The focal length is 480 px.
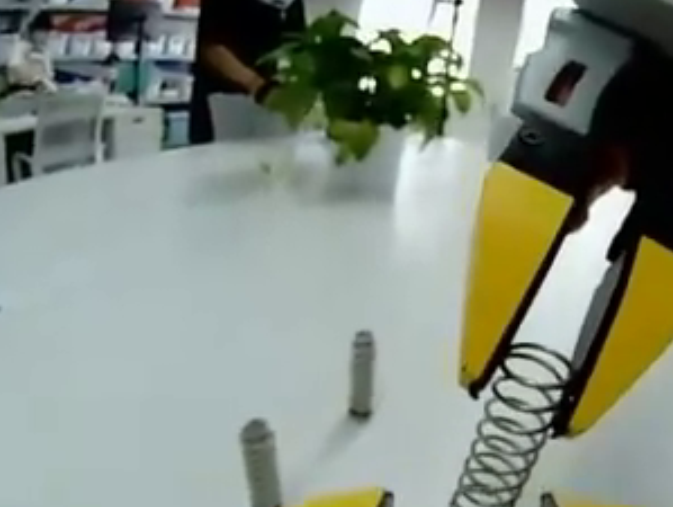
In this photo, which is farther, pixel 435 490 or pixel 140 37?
pixel 140 37

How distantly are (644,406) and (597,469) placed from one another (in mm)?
90

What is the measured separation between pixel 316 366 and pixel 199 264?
9.04 inches

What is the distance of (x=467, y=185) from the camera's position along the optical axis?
1015mm

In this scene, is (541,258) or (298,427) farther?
(298,427)

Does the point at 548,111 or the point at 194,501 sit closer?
the point at 548,111

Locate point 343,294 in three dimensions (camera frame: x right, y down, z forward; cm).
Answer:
(0.6, 3.8, 45.8)

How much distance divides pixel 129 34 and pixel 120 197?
3.296m

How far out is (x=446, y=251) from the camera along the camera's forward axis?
58.7 cm

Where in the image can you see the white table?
(37, 321)

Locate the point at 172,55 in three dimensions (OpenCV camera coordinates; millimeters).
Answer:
(-1724, -1886, 4241)

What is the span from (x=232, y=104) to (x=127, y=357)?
1.179 metres

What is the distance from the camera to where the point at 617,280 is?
0.086m

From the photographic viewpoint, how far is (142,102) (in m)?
3.679

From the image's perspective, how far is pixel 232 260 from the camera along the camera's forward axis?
526 millimetres

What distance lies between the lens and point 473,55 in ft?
15.403

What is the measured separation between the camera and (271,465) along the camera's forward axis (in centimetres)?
20.1

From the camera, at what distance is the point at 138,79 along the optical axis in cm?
350.2
